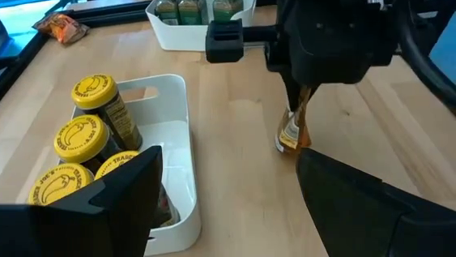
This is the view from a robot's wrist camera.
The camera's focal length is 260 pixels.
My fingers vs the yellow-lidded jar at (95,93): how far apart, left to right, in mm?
122 millimetres to the left
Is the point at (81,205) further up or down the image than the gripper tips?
down
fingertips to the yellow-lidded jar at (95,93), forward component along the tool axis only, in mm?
172 millimetres
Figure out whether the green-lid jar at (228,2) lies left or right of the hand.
right
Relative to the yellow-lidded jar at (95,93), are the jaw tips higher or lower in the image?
lower
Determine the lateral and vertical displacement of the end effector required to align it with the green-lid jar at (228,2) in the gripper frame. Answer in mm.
37 millimetres to the right, 81 millimetres up
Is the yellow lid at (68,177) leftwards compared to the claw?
yes
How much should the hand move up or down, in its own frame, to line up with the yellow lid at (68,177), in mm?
63 millimetres down
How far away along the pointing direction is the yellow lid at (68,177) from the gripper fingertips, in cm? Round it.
8 centimetres
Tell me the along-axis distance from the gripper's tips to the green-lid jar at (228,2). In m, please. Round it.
0.38 metres
